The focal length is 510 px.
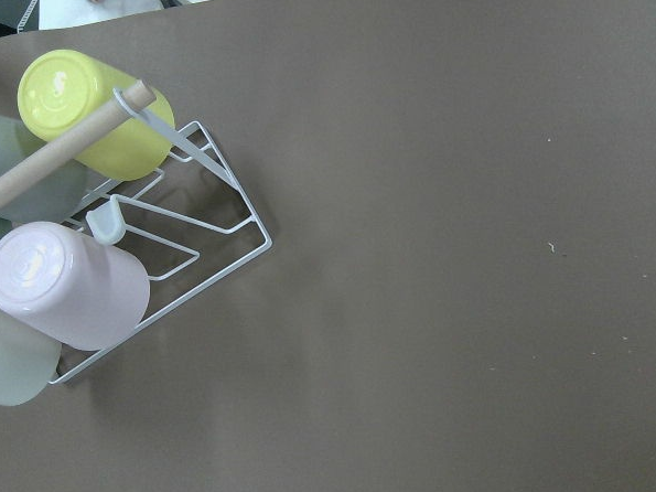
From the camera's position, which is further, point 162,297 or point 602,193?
point 162,297

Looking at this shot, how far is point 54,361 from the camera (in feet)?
1.18

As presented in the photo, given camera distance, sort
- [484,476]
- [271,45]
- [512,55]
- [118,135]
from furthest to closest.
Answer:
1. [271,45]
2. [512,55]
3. [484,476]
4. [118,135]

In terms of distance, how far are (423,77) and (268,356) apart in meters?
0.27

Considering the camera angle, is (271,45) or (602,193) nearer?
(602,193)

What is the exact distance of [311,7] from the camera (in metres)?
0.47

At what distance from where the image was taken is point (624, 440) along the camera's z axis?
37.0 cm

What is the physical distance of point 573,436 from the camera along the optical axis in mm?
376

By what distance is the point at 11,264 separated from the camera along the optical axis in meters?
0.29

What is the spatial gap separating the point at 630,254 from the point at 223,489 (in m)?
0.37

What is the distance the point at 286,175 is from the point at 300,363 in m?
0.16

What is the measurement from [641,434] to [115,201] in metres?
0.39

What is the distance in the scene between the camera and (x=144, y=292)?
1.184ft

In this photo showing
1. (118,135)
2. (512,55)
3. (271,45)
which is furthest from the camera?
(271,45)

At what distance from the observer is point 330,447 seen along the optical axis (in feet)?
1.33

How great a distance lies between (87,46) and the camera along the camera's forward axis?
50.0cm

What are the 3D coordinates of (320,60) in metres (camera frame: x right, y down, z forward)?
(-0.007, -0.164, 0.455)

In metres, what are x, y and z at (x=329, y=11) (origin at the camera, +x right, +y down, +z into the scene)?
(0.001, -0.210, 0.461)

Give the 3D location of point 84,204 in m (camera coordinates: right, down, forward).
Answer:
(-0.221, -0.037, 0.466)

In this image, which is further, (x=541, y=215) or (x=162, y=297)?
(x=162, y=297)

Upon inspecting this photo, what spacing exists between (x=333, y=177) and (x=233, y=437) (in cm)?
23.1

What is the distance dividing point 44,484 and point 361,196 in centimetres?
36.7

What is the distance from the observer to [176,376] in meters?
0.43
